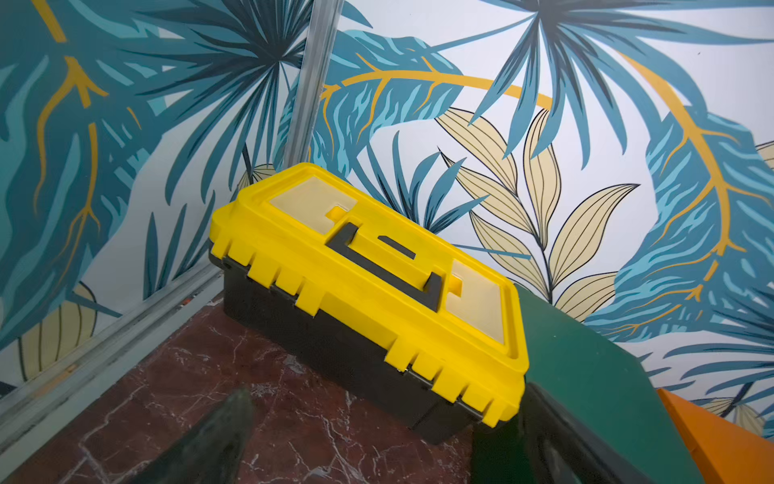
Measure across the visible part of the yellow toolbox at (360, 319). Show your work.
Real span ≈ 21.9 cm
Edges: (325, 376), (419, 226)
Apparent span = sqrt((419 - 325)^2 + (376 - 226)^2) = 177 px
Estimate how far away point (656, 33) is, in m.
0.372
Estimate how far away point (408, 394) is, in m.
0.316
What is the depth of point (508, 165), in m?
0.493
